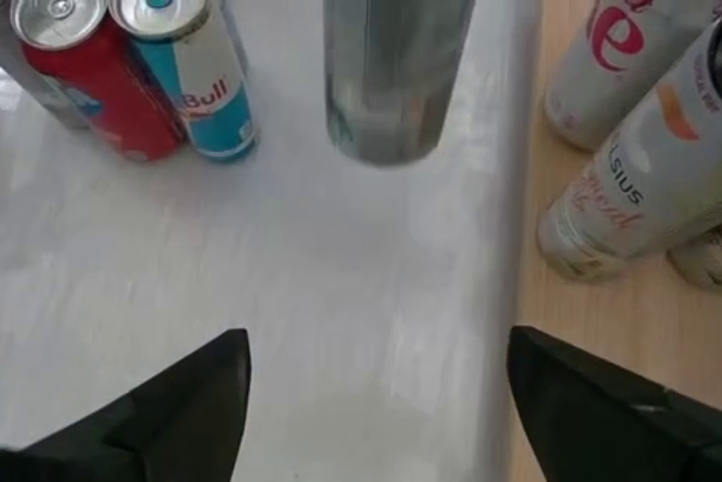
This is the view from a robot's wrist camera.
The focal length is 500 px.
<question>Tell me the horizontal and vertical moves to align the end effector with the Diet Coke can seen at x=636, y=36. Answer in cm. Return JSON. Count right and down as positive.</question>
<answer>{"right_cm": 12.7, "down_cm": -7.9}</answer>
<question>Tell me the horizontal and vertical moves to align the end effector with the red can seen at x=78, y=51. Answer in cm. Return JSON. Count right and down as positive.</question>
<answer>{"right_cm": -14.5, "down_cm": -7.5}</answer>
